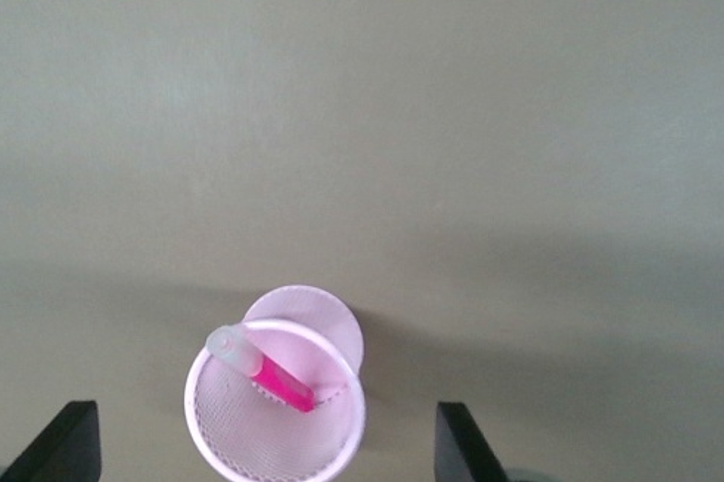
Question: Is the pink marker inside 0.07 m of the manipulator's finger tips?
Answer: No.

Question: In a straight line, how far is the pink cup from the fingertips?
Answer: 0.202 m.

